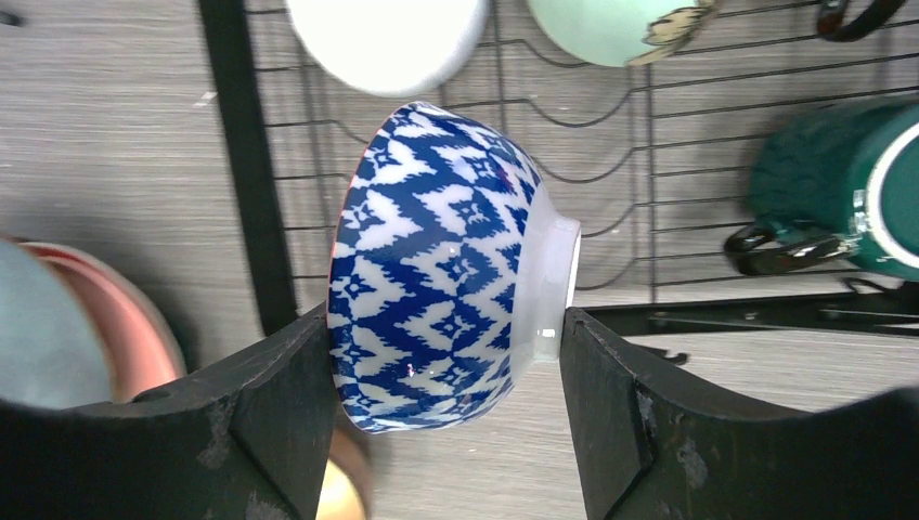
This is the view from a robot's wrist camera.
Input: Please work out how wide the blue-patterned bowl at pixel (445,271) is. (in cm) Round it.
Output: 7 cm.
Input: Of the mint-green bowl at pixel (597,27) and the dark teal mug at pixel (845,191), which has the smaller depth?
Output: The dark teal mug.
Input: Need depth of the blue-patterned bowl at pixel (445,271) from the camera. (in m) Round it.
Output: 0.12 m.
